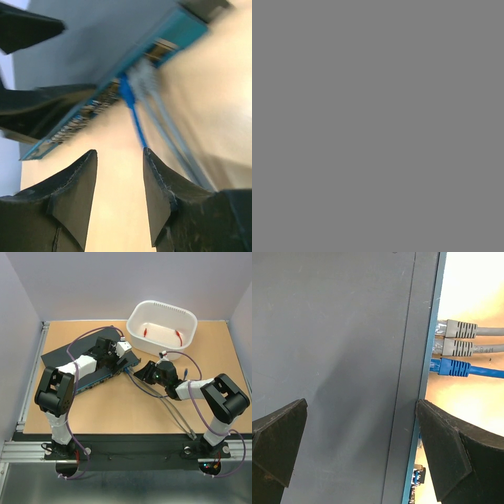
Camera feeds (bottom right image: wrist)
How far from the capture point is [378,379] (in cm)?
15.0

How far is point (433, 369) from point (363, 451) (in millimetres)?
82

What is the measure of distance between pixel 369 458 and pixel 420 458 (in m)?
0.06

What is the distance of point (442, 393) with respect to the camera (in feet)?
0.61

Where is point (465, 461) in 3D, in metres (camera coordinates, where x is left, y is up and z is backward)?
(-0.033, -0.032, -0.078)

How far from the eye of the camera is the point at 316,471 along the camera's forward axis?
167mm

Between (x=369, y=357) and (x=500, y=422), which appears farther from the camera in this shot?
(x=500, y=422)

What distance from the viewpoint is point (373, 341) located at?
14.7 centimetres

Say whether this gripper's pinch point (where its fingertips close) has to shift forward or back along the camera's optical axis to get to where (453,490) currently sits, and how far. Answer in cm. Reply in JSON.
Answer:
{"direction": "back", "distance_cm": 6.0}

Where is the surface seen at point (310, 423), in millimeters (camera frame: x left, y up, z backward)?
(54, -37, -162)

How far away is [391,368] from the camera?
148 millimetres

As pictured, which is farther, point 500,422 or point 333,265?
point 500,422

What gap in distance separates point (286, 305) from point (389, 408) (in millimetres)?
111

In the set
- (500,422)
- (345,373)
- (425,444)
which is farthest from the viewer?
(500,422)

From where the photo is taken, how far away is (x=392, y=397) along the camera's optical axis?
0.15 meters

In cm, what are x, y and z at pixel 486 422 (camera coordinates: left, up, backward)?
(-9.5, -3.9, -18.3)

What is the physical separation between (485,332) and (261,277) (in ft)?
0.57

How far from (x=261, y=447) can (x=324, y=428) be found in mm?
76

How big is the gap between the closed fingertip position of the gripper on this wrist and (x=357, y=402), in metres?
0.006

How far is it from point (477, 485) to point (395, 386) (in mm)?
88

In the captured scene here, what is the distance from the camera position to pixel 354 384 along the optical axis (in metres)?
0.15

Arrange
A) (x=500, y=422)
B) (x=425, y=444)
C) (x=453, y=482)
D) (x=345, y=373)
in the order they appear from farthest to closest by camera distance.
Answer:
(x=500, y=422) → (x=345, y=373) → (x=425, y=444) → (x=453, y=482)

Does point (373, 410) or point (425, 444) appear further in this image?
point (373, 410)

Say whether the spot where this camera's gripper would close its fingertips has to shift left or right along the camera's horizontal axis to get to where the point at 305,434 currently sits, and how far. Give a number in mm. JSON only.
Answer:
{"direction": "left", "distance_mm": 47}

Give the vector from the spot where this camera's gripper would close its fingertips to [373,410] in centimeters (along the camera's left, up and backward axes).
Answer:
(-0.9, -0.6, -0.5)

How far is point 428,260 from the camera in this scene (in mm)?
136

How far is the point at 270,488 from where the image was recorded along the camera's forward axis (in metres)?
0.09
